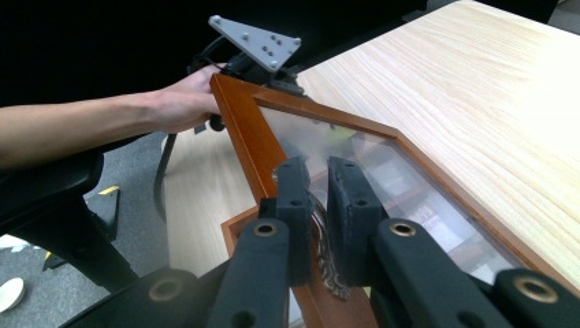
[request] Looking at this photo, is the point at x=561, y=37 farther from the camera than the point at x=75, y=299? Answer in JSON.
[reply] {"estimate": false}
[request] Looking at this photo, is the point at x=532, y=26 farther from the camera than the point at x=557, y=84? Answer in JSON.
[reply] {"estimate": true}
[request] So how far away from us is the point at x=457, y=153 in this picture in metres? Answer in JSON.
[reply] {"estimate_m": 0.331}
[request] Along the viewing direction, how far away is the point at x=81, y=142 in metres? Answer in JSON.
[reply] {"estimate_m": 0.369}
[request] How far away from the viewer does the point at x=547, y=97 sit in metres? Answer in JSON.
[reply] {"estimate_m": 0.346}
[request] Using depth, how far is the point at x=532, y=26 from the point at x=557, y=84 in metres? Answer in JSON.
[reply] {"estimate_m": 0.137}
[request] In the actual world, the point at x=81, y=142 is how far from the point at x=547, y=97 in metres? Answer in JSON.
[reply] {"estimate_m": 0.565}
